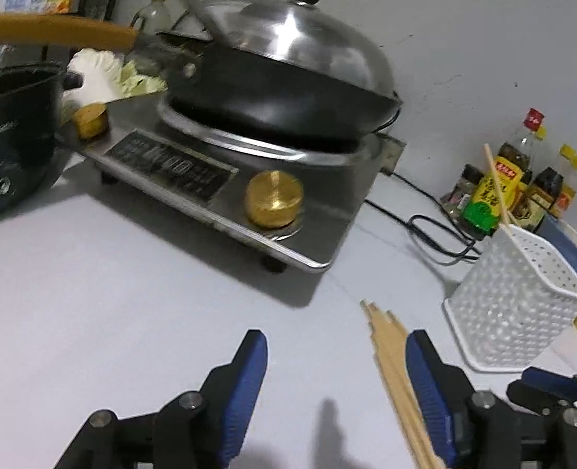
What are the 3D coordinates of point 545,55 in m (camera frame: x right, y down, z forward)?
(0.486, -0.373, 0.404)

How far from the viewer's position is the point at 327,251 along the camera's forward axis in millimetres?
226

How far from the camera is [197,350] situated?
0.678 feet

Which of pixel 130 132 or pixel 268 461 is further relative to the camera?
pixel 130 132

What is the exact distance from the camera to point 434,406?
0.075 m

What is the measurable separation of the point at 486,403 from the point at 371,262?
0.958ft

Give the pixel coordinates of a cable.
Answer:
(438,238)

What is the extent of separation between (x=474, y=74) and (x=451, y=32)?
0.095 m

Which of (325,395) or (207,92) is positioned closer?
(325,395)

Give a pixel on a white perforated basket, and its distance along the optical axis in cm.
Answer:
(516,301), 21.4 cm

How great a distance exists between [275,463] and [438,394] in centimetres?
13.0

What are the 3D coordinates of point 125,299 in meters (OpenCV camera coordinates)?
(-0.128, 0.047, 0.222)

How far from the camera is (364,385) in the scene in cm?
21.6

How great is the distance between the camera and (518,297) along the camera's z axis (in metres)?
0.213

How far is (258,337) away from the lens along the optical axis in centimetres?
11.6

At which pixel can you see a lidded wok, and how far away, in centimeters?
(286, 71), 23.8 centimeters

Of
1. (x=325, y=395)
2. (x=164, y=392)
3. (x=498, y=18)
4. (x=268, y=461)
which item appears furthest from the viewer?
(x=498, y=18)

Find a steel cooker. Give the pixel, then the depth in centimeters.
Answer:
[234,180], 25.8 centimeters

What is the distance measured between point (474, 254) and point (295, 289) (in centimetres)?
34.2

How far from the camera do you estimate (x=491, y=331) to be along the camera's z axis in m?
0.234

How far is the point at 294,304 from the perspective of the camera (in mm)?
269
